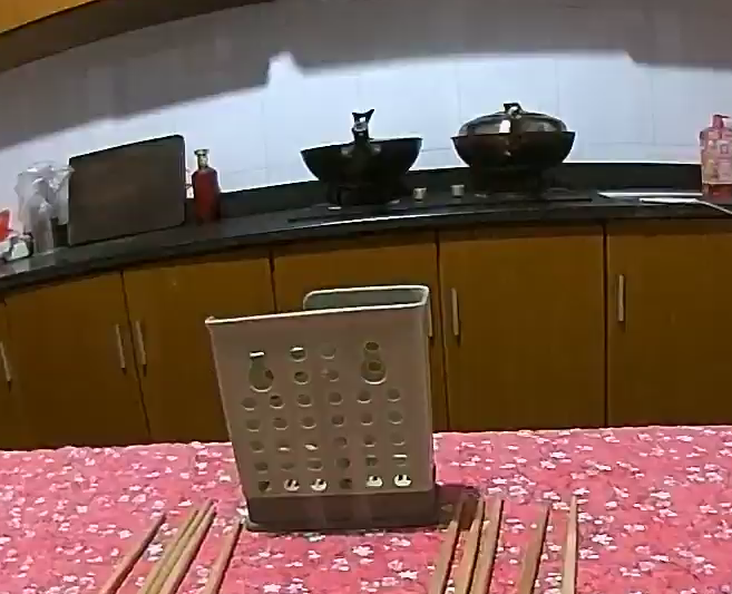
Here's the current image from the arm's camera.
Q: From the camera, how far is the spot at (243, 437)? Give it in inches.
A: About 16.7 in.
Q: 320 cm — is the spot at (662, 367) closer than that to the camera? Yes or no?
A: Yes
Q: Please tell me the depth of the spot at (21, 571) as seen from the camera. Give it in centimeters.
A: It's about 40.4 cm away.
